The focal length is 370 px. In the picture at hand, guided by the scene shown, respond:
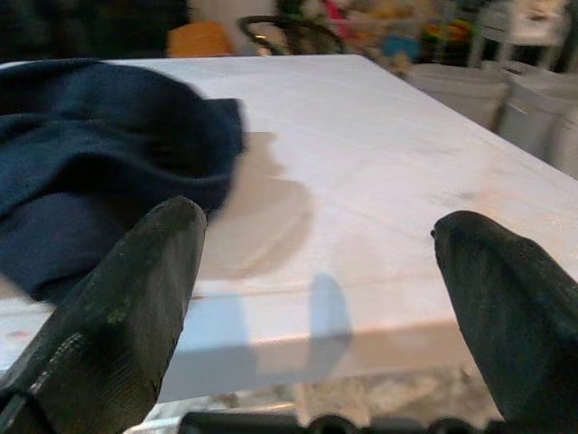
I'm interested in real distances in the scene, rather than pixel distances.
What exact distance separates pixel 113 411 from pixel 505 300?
0.07 meters

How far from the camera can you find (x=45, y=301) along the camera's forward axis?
0.528 feet

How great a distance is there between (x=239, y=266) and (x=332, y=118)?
0.29m

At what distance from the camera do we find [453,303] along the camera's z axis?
0.10 m

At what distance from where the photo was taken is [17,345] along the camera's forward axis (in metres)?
0.16

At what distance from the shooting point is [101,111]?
23.4 centimetres

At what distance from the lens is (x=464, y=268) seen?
8.8 cm

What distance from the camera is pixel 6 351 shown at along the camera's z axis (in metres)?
0.16

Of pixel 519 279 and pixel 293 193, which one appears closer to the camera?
pixel 519 279

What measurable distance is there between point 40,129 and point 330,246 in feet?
0.59

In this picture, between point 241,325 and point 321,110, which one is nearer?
point 241,325

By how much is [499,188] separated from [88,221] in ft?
0.98

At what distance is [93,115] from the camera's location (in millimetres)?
232

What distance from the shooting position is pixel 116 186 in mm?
182

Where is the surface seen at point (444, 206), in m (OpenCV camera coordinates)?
(0.117, -0.005, 0.273)

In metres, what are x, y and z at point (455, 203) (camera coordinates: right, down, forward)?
(0.127, -0.007, 0.278)

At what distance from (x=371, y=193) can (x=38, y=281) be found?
22.3 centimetres

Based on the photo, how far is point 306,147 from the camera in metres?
0.37

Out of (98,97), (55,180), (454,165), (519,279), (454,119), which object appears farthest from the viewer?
(454,119)

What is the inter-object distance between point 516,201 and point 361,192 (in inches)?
4.70

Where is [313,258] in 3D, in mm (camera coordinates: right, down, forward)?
(15, 27, 220)

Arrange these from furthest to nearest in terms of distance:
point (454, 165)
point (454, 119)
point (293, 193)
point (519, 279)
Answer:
point (454, 119) > point (454, 165) > point (293, 193) > point (519, 279)

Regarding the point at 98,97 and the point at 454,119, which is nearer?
the point at 98,97
